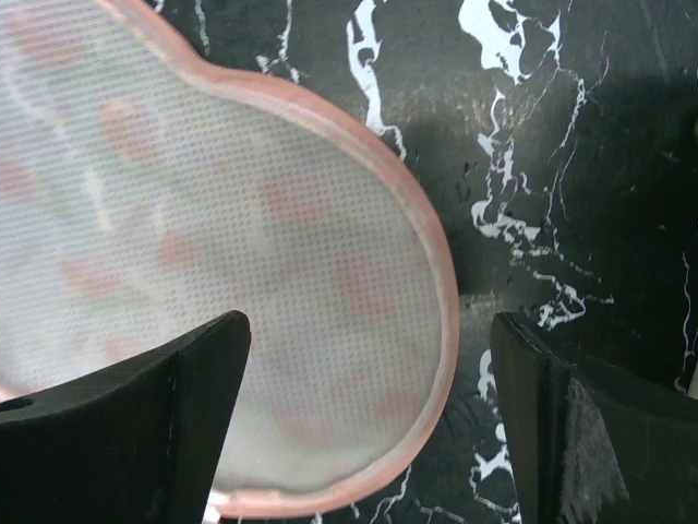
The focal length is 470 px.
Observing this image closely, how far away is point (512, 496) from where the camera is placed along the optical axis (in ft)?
0.756

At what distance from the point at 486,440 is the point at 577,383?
158 millimetres

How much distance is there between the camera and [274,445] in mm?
239

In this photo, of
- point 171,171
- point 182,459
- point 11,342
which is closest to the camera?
point 182,459

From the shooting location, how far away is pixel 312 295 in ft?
0.714

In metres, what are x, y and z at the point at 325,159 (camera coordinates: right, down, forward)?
(-0.009, -0.043, 0.203)

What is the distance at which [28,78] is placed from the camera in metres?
0.210

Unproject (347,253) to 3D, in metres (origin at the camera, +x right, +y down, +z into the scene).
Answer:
(0.000, -0.004, 0.211)

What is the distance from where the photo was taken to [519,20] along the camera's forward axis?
18.1cm

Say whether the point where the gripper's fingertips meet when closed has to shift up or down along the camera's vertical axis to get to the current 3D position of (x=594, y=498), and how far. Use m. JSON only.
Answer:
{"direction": "down", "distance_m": 0.022}

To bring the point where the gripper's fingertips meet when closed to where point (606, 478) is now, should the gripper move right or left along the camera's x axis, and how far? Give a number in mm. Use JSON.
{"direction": "right", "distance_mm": 35}

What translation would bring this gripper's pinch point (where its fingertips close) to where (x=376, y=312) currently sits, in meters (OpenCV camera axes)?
(0.007, 0.004, 0.066)

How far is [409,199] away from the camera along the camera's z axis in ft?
0.663

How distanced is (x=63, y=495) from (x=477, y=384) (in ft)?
0.599

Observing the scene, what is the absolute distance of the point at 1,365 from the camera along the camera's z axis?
24.3cm

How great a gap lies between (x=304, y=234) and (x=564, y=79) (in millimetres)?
126

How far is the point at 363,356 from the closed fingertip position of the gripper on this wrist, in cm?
7.3

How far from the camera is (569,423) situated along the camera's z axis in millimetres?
87

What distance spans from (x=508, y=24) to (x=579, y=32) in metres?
0.028

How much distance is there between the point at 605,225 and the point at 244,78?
0.163 metres

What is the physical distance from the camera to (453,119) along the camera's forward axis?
193 millimetres

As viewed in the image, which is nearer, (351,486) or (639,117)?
(639,117)

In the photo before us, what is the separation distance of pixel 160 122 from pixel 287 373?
12.4 centimetres

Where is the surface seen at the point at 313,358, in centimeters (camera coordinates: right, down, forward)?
(-1.6, 4.5, 22.4)

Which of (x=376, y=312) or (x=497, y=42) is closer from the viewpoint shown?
(x=497, y=42)

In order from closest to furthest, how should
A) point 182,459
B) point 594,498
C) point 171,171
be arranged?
point 594,498 → point 182,459 → point 171,171

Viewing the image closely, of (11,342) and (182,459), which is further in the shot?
(11,342)
